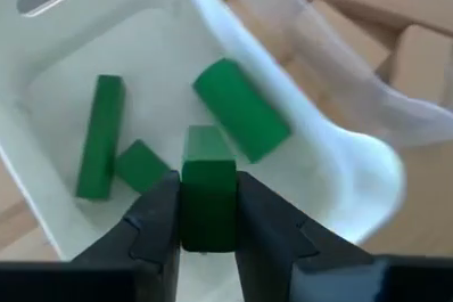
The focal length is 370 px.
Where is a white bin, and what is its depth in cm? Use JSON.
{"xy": [141, 25], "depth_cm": 26.3}
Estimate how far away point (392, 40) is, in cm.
25.7
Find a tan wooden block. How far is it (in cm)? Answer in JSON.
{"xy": [425, 48], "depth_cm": 24.0}
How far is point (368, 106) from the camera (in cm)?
21.5
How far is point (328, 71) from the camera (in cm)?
23.1
